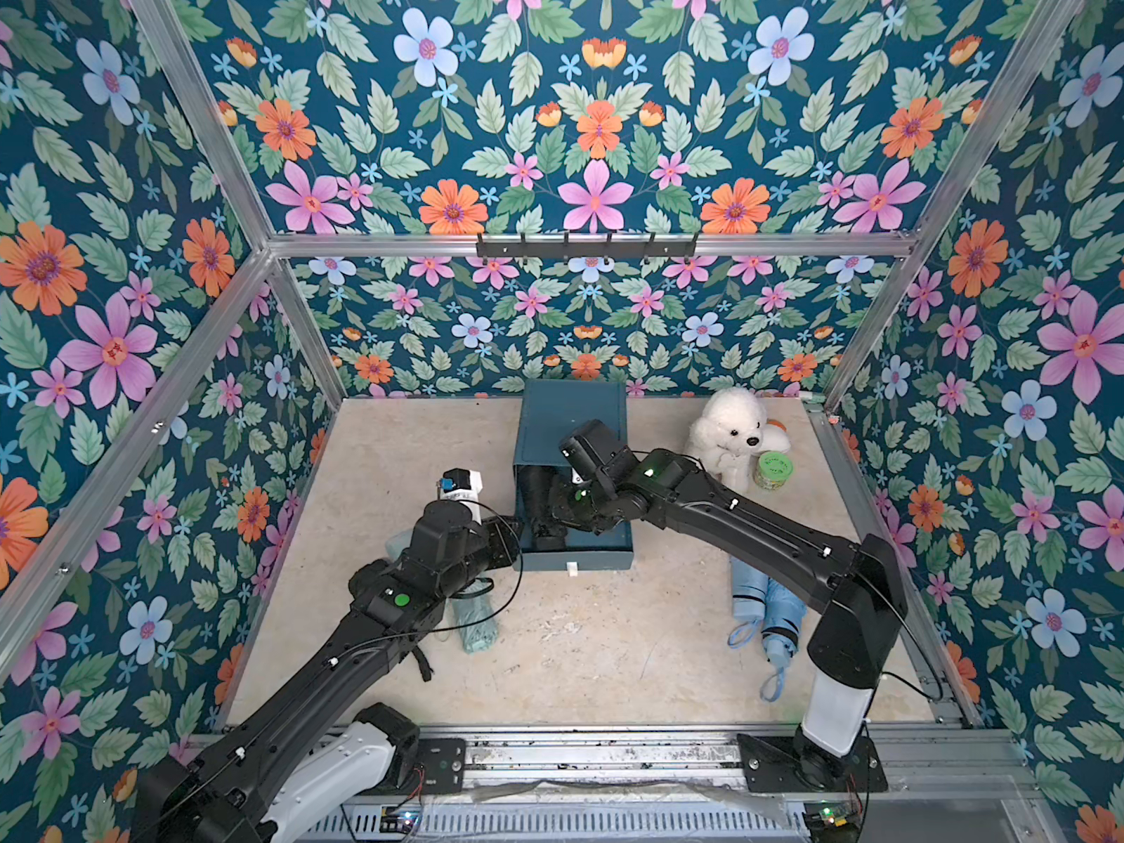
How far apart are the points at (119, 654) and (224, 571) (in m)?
0.22
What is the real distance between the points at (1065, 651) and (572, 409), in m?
0.77
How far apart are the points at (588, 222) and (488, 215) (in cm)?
17.9
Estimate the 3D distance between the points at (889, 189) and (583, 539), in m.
0.80
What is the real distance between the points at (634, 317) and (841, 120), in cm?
46.9
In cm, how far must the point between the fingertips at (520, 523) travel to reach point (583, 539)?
11.2
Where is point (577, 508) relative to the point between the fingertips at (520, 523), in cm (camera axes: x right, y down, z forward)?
8.4, -3.3, -8.7
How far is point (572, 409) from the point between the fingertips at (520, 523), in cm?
22.7
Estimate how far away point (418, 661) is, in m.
0.83
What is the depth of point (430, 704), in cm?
81.6
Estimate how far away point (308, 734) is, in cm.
46.0
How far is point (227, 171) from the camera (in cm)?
83.1
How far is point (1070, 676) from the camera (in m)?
0.70
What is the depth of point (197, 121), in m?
0.78
